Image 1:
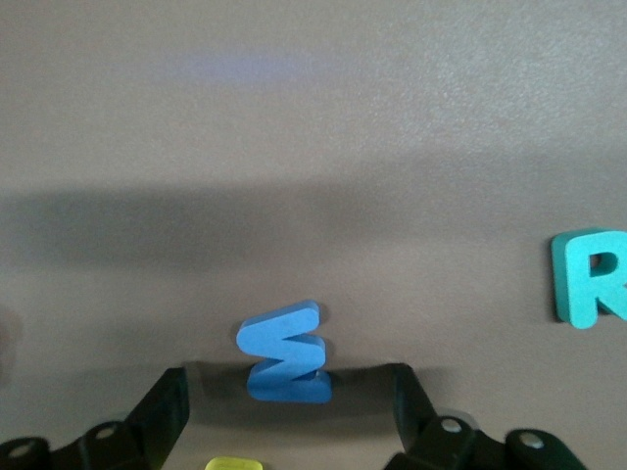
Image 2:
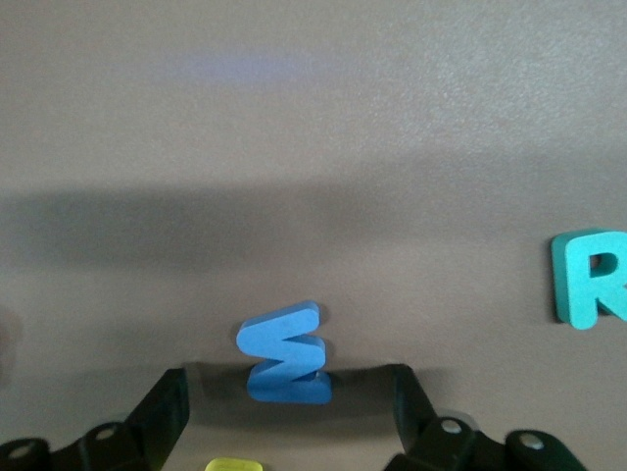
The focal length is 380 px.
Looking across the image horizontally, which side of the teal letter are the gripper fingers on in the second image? Left
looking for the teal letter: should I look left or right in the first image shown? Right
